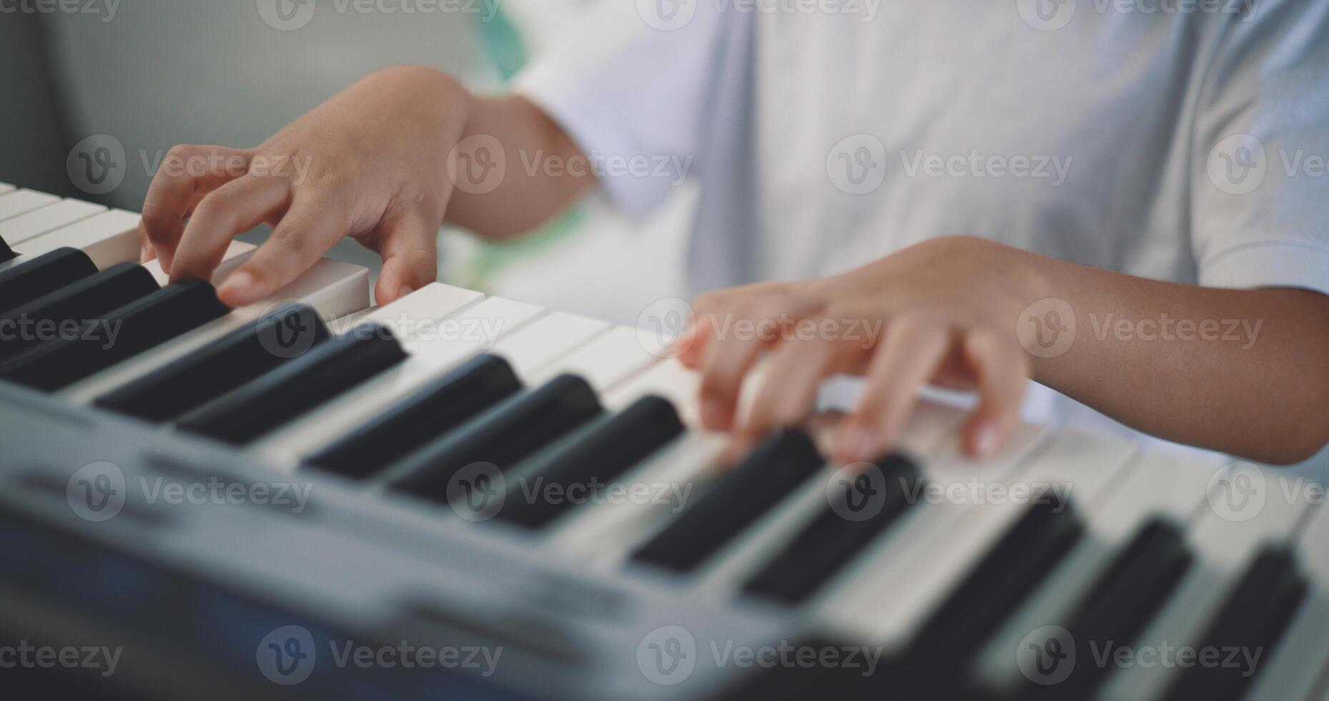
Straight-line distance, the spot at (x=8, y=488) to the white piano key near (x=309, y=287): 6.0 inches.
Measured point to point, the black piano key near (x=218, y=365) and the spot at (x=421, y=554) are 5.0 inches apart.
The white piano key near (x=309, y=287) lies at roughly 22.6 inches from the camera.
